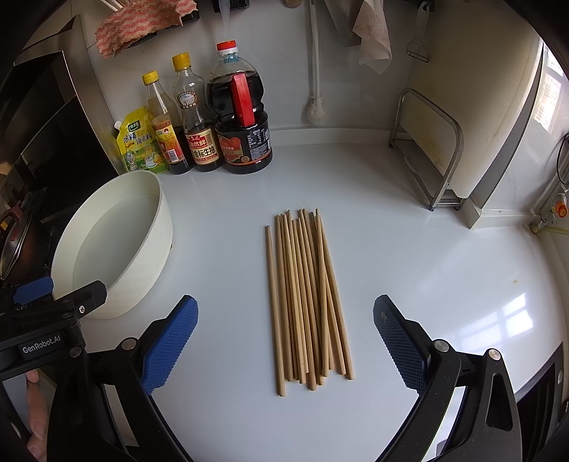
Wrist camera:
> Compute the norm of the vector from the spot at pixel <169, 278> to the cutting board seen at <437, 149>. Report lengths in centimeters. A rough figure will do. Answer in a sentence.
The segment joining the spot at pixel <169, 278> and the cutting board seen at <437, 149> has a length of 48cm.
> Need depth of the cutting board seen at <437, 149> from the camera. Report lengths in centimeters. A rough figure will do. Answer in a sentence.
In camera coordinates, the cutting board seen at <437, 149> has a depth of 28cm.
> Pick the farther one: the spot at pixel <367, 284> or the spot at pixel <108, 156>. Answer in a sentence.
Comparing the spot at pixel <108, 156> and the spot at pixel <367, 284>, the more distant object is the spot at pixel <108, 156>.
> Judging by depth only, is the spot at pixel <336, 176> nearer to the viewer than the spot at pixel <169, 278>?
no
> How far do you reckon the spot at pixel <320, 100> is from the spot at pixel <346, 163>? Report lengths in centimeters. A rough figure will do. Answer in a sentence.
A string stretched from the spot at pixel <320, 100> to the spot at pixel <346, 163> would measure 14cm.
